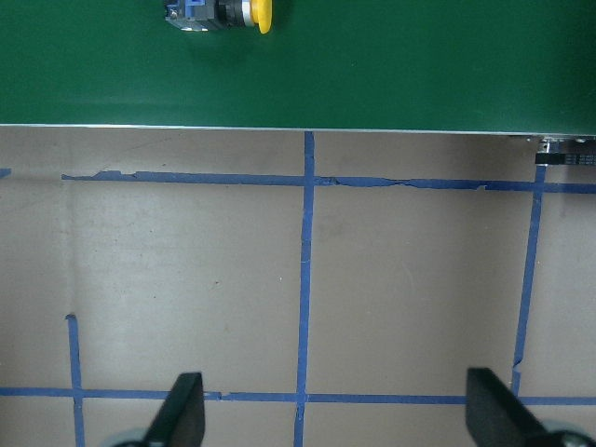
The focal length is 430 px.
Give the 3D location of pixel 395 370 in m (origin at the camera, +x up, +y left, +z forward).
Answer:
(-0.162, -0.105, 0.478)

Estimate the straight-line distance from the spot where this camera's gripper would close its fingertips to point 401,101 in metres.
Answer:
0.263

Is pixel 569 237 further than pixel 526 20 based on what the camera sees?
Yes

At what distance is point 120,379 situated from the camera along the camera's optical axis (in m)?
0.477

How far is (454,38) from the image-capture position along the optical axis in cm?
35.1

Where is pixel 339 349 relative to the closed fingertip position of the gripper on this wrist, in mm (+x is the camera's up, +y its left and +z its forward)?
(-80, -31, 313)

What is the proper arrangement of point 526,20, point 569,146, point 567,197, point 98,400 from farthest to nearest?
point 98,400, point 567,197, point 569,146, point 526,20

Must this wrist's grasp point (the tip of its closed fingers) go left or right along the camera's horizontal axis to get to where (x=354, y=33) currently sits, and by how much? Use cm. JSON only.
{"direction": "right", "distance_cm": 3.2}

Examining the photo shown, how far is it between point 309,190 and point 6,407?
0.418 m

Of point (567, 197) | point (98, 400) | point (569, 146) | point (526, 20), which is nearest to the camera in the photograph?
point (526, 20)

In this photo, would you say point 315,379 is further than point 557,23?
Yes

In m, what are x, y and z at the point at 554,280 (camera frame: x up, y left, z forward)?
(-0.061, -0.273, 0.463)

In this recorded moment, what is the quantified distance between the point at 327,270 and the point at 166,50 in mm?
258

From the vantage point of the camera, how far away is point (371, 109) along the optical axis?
1.174 feet

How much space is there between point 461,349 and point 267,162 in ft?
0.959

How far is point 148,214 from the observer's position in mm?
446

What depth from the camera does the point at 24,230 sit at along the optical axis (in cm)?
44.8

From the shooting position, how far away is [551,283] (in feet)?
1.520

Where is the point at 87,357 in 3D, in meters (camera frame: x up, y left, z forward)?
(-0.146, 0.233, 0.472)

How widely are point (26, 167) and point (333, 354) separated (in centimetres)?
37.4

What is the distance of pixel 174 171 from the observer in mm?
439

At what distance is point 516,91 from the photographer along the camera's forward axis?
358mm

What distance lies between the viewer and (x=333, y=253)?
1.494 ft

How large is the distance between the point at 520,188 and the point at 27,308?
21.02 inches

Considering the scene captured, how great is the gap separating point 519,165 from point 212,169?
31.2cm

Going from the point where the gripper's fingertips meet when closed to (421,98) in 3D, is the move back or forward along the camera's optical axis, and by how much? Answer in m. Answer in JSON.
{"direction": "forward", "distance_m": 0.197}
